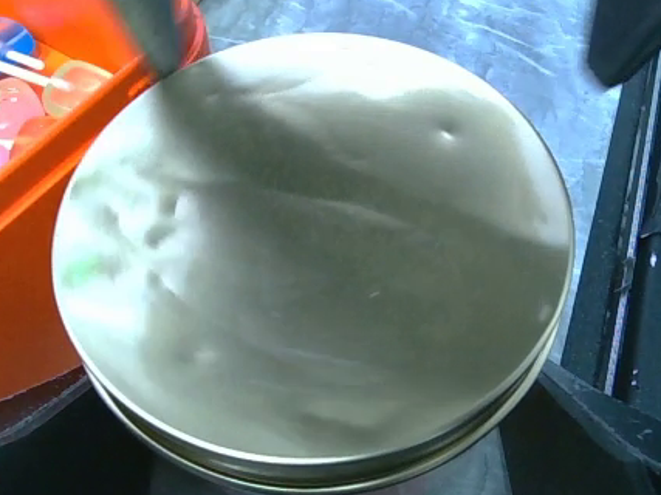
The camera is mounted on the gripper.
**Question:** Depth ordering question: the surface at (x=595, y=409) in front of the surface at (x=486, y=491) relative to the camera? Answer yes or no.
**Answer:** Yes.

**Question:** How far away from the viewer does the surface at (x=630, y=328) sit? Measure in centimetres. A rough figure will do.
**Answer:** 16

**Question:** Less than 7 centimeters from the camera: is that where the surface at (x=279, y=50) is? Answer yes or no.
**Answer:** No.

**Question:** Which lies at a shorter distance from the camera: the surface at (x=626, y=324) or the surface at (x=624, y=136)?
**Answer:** surface at (x=626, y=324)

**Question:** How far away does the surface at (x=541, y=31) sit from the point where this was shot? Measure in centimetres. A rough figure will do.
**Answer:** 22

